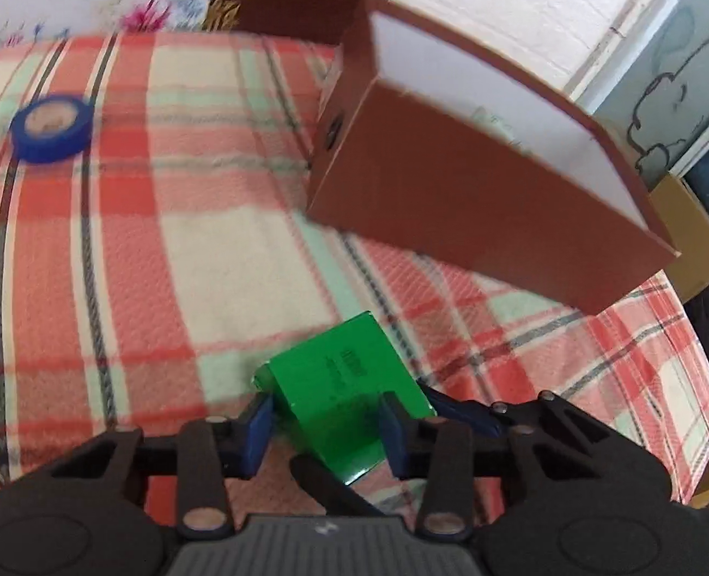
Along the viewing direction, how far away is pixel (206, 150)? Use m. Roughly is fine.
approx. 0.23 meters
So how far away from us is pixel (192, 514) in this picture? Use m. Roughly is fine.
approx. 0.06 meters
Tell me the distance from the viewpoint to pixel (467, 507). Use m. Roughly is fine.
approx. 0.06 meters
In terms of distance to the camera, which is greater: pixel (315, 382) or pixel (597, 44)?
pixel (597, 44)
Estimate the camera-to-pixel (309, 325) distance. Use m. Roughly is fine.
approx. 0.19 meters
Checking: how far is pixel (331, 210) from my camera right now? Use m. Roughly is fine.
approx. 0.23 meters
